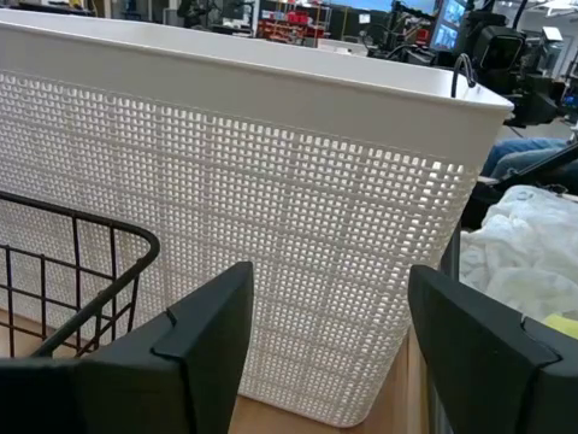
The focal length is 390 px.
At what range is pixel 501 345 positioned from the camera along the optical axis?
0.212 ft

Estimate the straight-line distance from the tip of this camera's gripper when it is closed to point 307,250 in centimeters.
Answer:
8.5

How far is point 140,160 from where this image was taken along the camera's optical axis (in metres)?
0.196

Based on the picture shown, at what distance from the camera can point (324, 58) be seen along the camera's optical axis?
0.443 meters

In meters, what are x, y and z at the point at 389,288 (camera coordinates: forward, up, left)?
(0.193, -0.036, -0.050)

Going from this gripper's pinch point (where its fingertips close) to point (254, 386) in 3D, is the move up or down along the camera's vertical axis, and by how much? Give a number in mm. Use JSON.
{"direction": "down", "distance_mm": 93}

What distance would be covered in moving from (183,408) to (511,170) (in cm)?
85.4

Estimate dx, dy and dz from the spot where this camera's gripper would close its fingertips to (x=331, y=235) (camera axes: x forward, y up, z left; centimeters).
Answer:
(7.8, 1.1, -0.8)

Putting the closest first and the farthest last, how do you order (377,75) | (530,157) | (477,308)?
1. (477,308)
2. (377,75)
3. (530,157)

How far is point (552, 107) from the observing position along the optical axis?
1.670ft

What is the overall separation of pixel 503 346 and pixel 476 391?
0.014 m

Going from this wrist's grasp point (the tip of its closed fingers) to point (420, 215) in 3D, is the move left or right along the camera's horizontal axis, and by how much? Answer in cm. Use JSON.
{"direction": "right", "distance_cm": 4.5}

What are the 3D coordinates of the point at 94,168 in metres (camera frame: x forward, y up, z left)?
(0.207, 0.026, 0.102)

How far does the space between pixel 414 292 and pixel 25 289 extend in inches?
11.12

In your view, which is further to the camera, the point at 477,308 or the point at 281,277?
the point at 281,277

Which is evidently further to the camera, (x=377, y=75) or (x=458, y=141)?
(x=377, y=75)

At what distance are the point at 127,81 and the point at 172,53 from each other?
0.028 m

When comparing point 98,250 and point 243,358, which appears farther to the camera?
point 98,250

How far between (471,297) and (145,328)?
0.215 feet

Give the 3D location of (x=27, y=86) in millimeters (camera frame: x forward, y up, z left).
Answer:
(196, 65, 131)

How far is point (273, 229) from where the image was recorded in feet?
0.635

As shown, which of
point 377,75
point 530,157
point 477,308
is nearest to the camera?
point 477,308

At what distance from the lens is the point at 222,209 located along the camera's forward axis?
196mm

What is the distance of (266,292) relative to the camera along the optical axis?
8.45 inches

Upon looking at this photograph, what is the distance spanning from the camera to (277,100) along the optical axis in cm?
16.3

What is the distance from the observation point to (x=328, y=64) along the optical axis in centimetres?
44.4

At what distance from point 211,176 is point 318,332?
0.105 m
